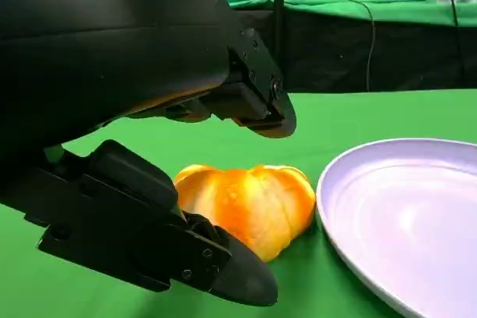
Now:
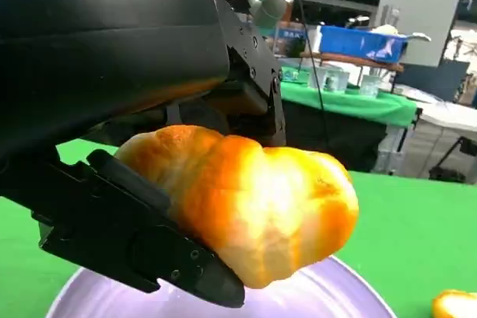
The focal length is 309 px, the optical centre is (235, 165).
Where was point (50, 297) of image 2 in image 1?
hidden
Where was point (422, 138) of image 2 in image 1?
out of view
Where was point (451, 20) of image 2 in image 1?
out of view
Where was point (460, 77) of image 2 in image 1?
out of view
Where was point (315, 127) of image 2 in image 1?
[445, 49]
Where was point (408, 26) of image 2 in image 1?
out of view
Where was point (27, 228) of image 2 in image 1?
[234, 163]
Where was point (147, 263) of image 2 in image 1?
on the gripper
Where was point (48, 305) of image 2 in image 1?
hidden
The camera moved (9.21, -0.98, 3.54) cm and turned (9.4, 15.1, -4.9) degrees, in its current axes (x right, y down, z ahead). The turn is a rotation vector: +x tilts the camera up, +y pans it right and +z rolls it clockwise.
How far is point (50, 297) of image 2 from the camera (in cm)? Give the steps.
Match in image 1: hidden, so can't triangulate
Depth ~ 19.2 cm
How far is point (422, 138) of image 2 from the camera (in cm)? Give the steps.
Match in image 1: out of view, so can't triangulate
Depth ~ 299.8 cm
